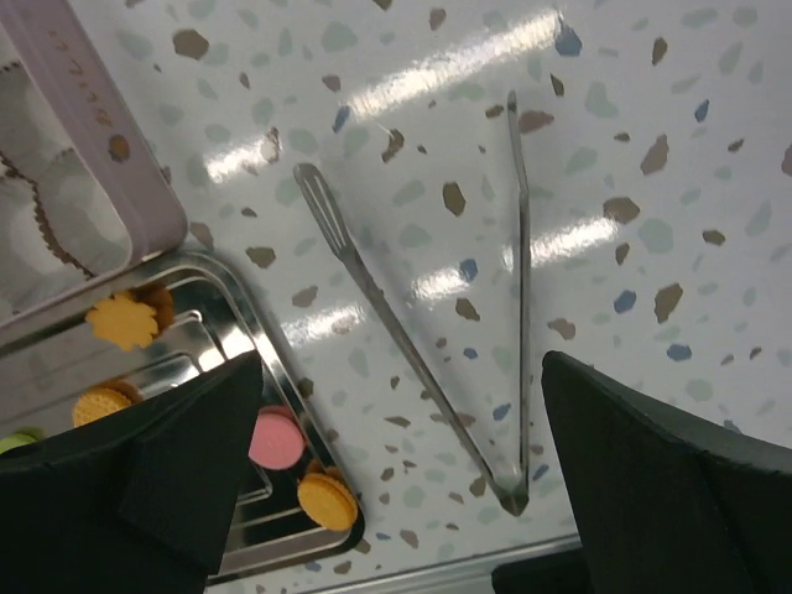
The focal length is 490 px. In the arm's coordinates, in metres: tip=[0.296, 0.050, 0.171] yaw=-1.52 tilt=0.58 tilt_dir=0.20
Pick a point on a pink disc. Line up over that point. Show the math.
Pink disc: pixel (276, 444)
Going straight down, the gripper lands at: (430, 254)
Error right in the image ≈ -0.110 m
Error up in the image ≈ -0.141 m
Image right, in the arm's axes = (cos(yaw), sin(yaw)) = (cos(-1.52), sin(-1.52)) = (0.051, -0.999)
Image up, in the arm's axes = (-sin(yaw), cos(yaw)) = (0.999, 0.051)
Move = error right × image right + error up × image up = -0.110 × (0.051, -0.999) + (-0.141) × (0.999, 0.051) = (-0.146, 0.103) m
New position = tip + move = (0.296, 0.050) + (-0.146, 0.103) = (0.150, 0.153) m
Distance to move = √((-0.146)² + 0.103²) = 0.179 m
Already lined up (within 0.02 m)? 0.179 ≥ 0.02, so no
